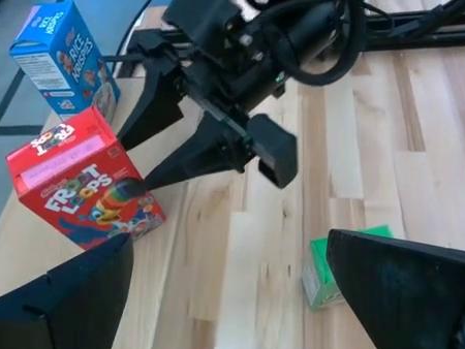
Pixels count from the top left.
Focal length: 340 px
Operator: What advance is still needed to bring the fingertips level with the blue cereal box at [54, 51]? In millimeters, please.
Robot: 223 mm
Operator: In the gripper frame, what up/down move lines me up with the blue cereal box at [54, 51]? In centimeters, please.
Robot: up: 7.0 cm
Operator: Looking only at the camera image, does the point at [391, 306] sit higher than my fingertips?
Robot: no
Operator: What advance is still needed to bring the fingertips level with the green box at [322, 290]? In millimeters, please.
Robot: 162 mm
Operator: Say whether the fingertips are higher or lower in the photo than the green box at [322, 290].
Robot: higher
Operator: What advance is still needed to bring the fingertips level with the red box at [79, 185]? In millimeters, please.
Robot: 113 mm
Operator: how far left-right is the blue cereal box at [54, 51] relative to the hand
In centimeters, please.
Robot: left: 13.9 cm
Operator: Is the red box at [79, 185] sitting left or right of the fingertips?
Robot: left
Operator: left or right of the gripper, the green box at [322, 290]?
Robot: right
